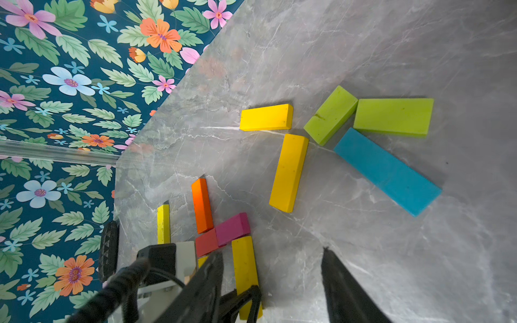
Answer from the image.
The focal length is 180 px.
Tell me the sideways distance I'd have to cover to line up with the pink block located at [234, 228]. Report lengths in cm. 4.6 centimetres left, roughly.
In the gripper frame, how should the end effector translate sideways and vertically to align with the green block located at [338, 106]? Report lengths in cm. The alignment correction needed for the green block located at [338, 106] in the tool frame is 8.0 centimetres right and 4.5 centimetres up.
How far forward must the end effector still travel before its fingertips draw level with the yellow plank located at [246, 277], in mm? About 86 millimetres.
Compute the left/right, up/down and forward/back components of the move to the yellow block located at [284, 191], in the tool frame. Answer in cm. The gripper should go 2.3 centimetres right, 4.7 centimetres down and 12.3 centimetres forward.
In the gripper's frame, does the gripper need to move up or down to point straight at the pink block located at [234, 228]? For pointing at the pink block located at [234, 228], the required vertical shift in gripper coordinates is down.
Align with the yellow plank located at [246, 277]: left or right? My answer: left.
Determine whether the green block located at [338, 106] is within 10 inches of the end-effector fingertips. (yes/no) Yes.
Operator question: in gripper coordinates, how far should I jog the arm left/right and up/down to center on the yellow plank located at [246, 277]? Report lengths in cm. The alignment correction needed for the yellow plank located at [246, 277] in the end effector's frame is 2.5 centimetres left and 15.2 centimetres down.
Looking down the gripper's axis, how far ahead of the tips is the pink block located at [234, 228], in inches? Roughly 5.3 inches.
